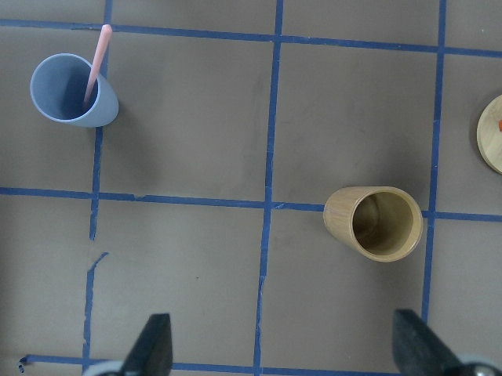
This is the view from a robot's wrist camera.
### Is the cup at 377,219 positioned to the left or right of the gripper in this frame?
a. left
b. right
b

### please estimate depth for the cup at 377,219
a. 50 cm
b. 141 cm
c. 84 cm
a

